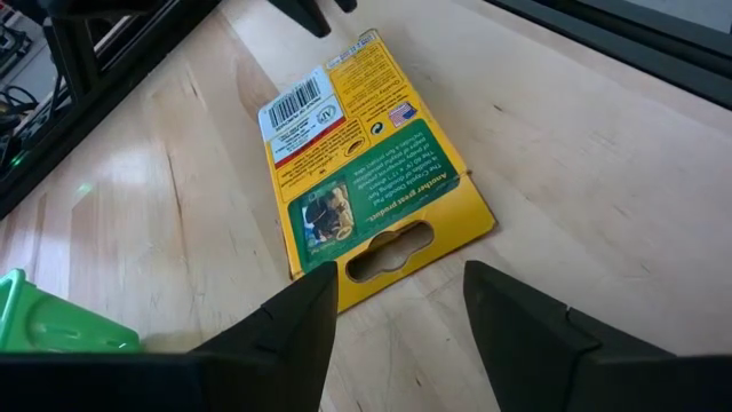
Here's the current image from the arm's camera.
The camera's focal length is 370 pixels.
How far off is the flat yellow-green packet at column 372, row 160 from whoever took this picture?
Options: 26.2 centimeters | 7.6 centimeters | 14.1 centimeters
14.1 centimeters
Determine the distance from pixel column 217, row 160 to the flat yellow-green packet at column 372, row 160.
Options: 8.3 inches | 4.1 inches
4.1 inches
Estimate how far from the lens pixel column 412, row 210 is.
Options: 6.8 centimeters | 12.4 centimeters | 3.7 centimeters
12.4 centimeters
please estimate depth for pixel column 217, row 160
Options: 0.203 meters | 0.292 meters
0.203 meters
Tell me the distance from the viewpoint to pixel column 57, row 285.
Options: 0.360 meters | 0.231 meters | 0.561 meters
0.231 meters
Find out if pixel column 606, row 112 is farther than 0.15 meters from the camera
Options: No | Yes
No
